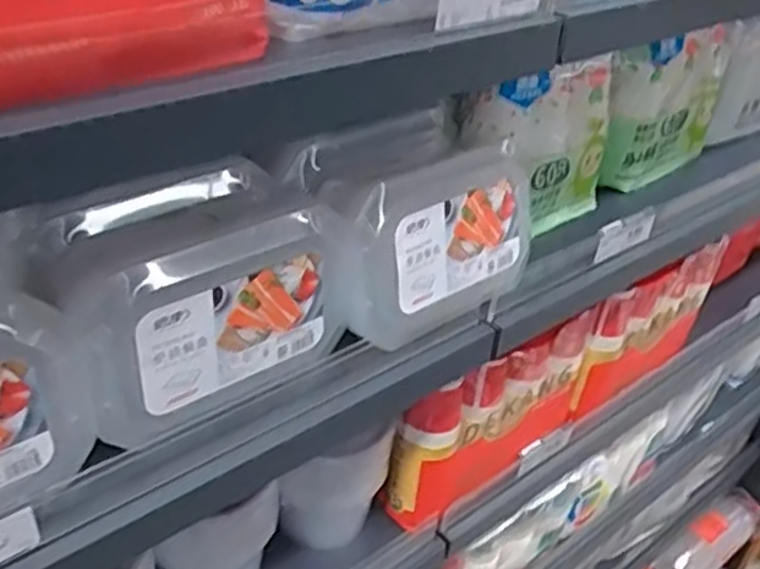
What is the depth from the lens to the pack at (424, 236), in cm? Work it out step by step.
Edge pixels: (343, 271), (530, 229)
Physical size parallel to the image plane ≈ 16.7 cm
Size in the image = √((530 − 343)² + (271 − 229)²) = 192 px
Focal length ≈ 780 px
Distance from the camera = focal length × physical size ÷ size in the image = 780 × 16.7 ÷ 192 = 67.8 cm
